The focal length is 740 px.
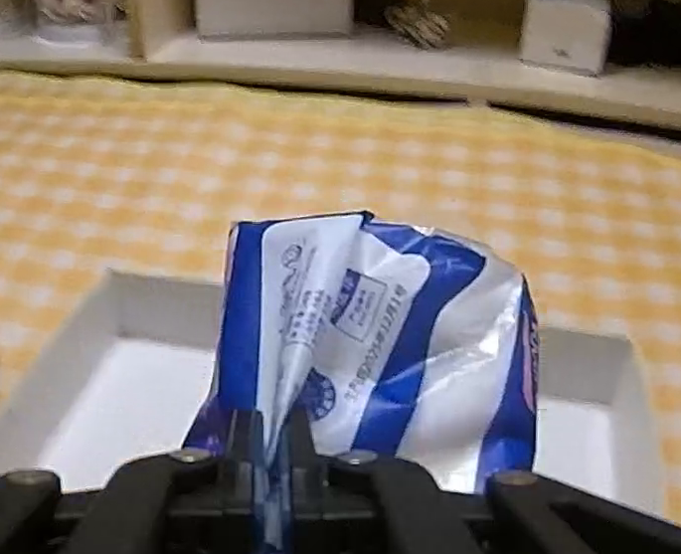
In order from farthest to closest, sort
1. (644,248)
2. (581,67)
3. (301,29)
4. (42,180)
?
(301,29) > (581,67) > (42,180) > (644,248)

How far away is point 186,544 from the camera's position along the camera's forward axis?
0.305 feet

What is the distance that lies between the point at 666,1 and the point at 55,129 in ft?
2.373

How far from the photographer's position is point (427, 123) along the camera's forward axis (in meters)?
0.675

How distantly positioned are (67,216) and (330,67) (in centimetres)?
32.2

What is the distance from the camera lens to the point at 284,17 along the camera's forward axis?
795 mm

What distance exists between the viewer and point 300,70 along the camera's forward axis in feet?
2.417

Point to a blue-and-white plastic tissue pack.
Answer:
(363, 345)

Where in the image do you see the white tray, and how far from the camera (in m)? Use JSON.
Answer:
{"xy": [642, 404], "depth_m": 0.365}

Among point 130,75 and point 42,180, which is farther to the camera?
point 130,75

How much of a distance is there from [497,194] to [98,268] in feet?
1.045

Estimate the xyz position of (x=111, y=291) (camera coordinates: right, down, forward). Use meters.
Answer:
(-0.140, 0.010, 0.441)

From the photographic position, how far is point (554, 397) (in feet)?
1.387

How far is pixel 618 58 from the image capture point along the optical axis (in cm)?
77.5

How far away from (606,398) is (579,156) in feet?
0.953

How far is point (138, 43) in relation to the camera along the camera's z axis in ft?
2.440

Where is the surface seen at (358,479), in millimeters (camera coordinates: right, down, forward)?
(3, 28, 99)

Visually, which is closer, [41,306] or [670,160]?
[41,306]

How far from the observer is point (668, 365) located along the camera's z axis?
17.51 inches
